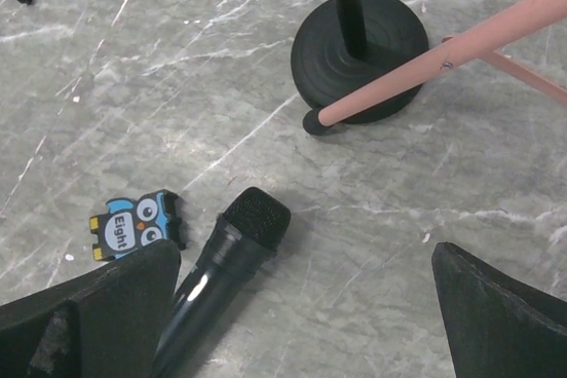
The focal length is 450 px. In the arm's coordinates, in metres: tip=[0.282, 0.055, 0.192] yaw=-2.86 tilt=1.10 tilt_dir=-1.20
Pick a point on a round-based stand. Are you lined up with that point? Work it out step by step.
Round-based stand: pixel (331, 74)
Where the gripper would land if it went straight down: (357, 275)
Gap right in the picture ~ -0.016 m
Gap up in the picture ~ 0.153 m
Picture right, in the arm's axes = (cos(yaw), sin(yaw)) = (cos(-2.86), sin(-2.86)) = (-0.961, -0.278)
Picture up, in the arm's axes = (-sin(yaw), cos(yaw)) = (0.278, -0.961)
Move = gap right * picture right + gap up * picture up = -0.016 * (-0.961, -0.278) + 0.153 * (0.278, -0.961) = (0.058, -0.143) m
New position = tip + move = (0.282, 0.055) + (0.058, -0.143) = (0.340, -0.088) m
Length of the move = sqrt(0.058**2 + (-0.143)**2) = 0.154 m
Lined up (within 0.02 m)? 0.154 >= 0.02, so no
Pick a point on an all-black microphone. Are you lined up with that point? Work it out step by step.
All-black microphone: pixel (252, 225)
Where the gripper would land if it went straight down: (357, 275)
Gap right in the picture ~ -0.067 m
Gap up in the picture ~ 0.032 m
Picture right, in the arm's axes = (cos(yaw), sin(yaw)) = (cos(-2.86), sin(-2.86)) = (-0.961, -0.278)
Picture up, in the arm's axes = (-sin(yaw), cos(yaw)) = (0.278, -0.961)
Move = gap right * picture right + gap up * picture up = -0.067 * (-0.961, -0.278) + 0.032 * (0.278, -0.961) = (0.073, -0.012) m
New position = tip + move = (0.282, 0.055) + (0.073, -0.012) = (0.355, 0.043) m
Length of the move = sqrt(0.073**2 + (-0.012)**2) = 0.074 m
Lined up (within 0.02 m)? 0.074 >= 0.02, so no
